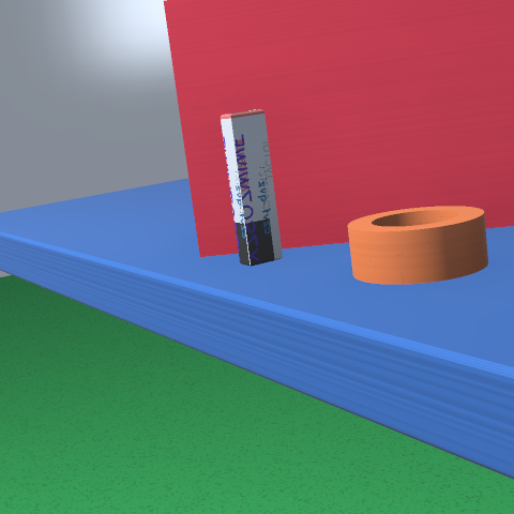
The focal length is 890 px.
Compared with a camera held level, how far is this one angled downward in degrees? 11 degrees
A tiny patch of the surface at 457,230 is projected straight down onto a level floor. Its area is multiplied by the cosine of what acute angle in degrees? 90 degrees
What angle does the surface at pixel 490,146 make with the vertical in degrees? 0 degrees
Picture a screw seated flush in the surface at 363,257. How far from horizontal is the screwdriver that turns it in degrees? 0 degrees
